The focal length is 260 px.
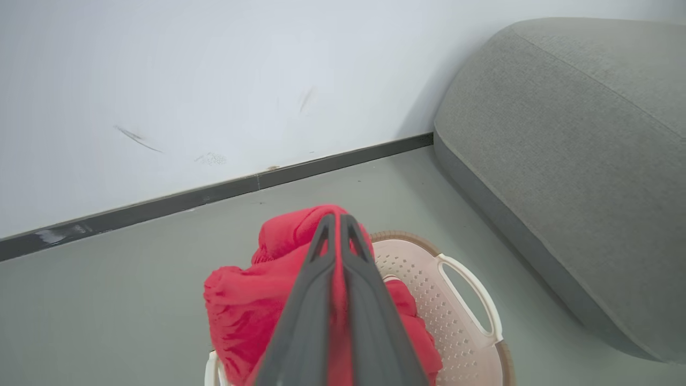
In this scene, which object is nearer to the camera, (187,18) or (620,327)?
(187,18)

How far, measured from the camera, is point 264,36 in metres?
0.331

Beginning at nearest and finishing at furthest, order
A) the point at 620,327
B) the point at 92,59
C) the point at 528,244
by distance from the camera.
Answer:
the point at 92,59 → the point at 620,327 → the point at 528,244

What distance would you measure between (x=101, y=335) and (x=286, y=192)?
347 mm

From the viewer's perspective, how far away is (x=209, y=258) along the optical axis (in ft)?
1.394

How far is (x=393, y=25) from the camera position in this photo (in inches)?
15.67

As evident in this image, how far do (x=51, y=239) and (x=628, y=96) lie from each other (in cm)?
84.8

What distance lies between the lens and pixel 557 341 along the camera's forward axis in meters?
0.427

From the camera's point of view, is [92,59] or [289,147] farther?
[289,147]

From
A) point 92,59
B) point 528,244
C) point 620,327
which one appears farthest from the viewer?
point 528,244

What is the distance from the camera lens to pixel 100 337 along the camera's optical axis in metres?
0.333

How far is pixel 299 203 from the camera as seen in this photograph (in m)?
0.523

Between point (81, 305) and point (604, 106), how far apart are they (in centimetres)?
75.5

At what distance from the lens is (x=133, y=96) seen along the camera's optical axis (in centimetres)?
31.6

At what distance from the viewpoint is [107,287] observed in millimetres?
373

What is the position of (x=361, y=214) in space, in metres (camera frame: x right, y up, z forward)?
(0.040, -0.062, 0.528)

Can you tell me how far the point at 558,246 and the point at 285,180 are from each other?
491mm

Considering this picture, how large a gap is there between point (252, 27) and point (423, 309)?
1.429ft

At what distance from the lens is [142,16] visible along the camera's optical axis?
0.262 metres

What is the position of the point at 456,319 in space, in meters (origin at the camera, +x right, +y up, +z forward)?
(0.143, -0.169, 0.322)

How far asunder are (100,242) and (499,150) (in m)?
0.677

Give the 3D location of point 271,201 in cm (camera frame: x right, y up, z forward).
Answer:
(-13.7, -3.6, 51.5)

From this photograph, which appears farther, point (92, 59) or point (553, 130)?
point (553, 130)
